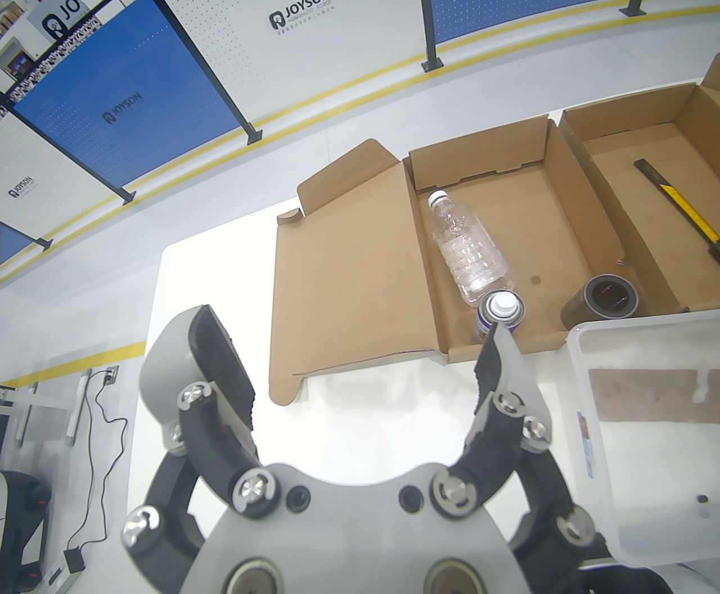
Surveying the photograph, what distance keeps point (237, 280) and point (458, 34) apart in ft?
7.893

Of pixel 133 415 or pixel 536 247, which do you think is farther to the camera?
pixel 133 415

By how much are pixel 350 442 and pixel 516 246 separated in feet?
1.187

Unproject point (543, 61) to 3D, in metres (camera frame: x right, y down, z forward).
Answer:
(1.183, -1.550, 1.544)

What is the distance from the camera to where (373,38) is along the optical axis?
1.746 metres

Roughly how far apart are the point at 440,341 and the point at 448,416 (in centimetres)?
9.9

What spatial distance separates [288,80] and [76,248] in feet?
8.430

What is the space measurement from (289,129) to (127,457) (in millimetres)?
2416

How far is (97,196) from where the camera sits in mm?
2597

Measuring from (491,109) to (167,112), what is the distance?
2.347 m

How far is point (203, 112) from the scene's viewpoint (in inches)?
80.02

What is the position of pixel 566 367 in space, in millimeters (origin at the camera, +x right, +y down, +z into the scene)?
(255, 71, 314)

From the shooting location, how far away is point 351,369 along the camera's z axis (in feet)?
1.286

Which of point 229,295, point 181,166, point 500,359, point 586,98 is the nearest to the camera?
point 500,359

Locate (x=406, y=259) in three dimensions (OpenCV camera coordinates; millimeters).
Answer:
(71, -65, 363)

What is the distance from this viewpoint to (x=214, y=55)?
1701 millimetres

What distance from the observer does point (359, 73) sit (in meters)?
1.951

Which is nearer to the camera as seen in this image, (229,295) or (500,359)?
(500,359)

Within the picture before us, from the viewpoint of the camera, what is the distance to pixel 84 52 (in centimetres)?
152.1

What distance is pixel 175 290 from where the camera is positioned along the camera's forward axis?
1.884 ft

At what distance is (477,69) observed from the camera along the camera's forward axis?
5.531 feet

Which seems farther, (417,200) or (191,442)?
(417,200)

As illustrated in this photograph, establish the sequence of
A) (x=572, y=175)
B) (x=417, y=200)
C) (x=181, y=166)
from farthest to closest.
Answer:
(x=181, y=166)
(x=417, y=200)
(x=572, y=175)
